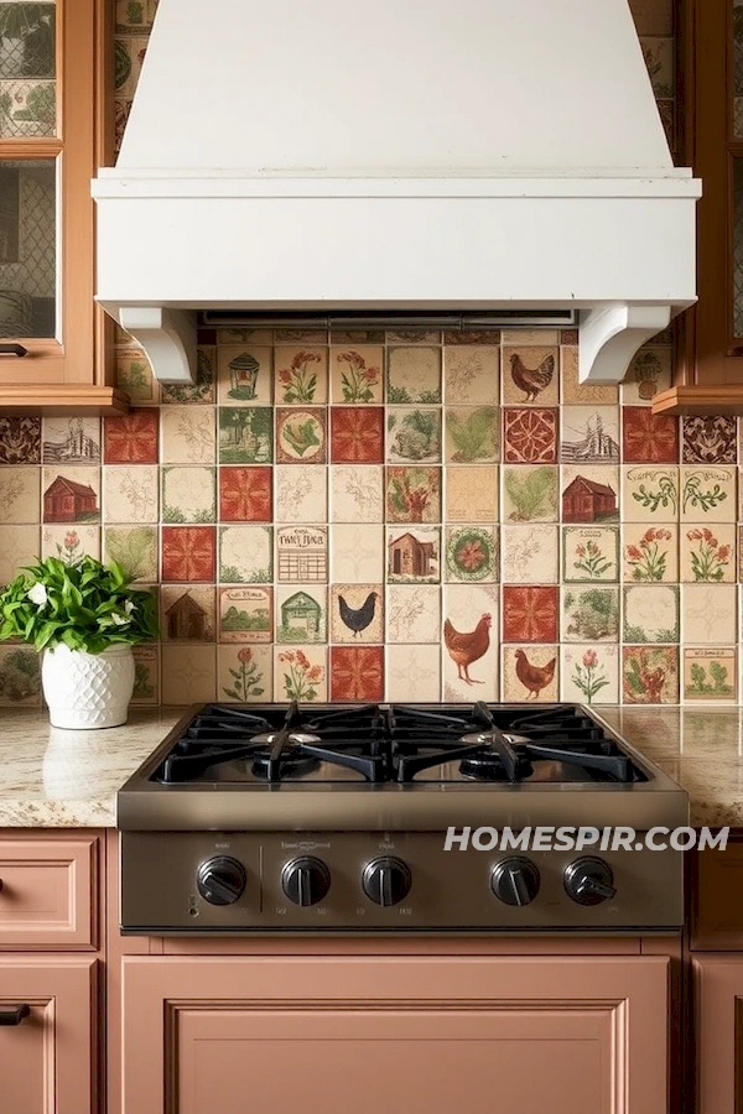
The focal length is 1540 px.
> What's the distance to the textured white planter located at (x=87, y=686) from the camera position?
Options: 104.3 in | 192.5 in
104.3 in
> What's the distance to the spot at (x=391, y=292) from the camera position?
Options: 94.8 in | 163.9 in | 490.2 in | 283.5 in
94.8 in
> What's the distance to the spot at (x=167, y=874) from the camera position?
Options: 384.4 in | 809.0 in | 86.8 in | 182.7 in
86.8 in
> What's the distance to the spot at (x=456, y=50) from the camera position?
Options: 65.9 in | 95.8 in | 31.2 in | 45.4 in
95.8 in
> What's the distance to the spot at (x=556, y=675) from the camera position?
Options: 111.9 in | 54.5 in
111.9 in
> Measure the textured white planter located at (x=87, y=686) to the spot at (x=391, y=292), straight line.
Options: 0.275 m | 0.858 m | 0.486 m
0.858 m
